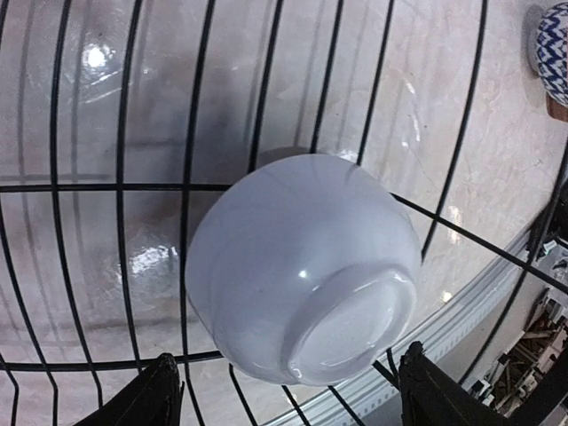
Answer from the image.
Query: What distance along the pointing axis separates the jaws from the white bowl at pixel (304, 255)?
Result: 16 mm.
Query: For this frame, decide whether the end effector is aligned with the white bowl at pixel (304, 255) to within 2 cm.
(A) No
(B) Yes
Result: (A)
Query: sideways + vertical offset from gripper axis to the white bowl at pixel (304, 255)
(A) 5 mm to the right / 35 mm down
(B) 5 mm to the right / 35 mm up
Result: (B)
